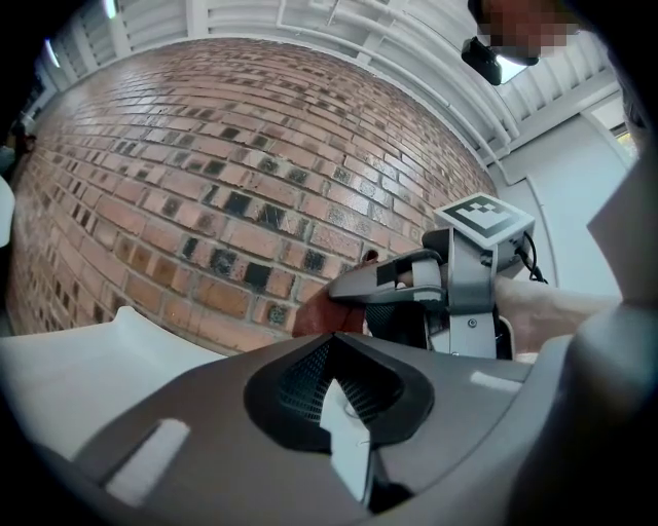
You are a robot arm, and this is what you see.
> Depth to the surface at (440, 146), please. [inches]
~26.2 inches.
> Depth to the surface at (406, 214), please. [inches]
~17.3 inches.
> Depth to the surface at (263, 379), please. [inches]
~2.1 inches.
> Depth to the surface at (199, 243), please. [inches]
~10.0 inches.
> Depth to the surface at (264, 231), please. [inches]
~11.9 inches.
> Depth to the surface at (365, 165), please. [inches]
~16.5 inches.
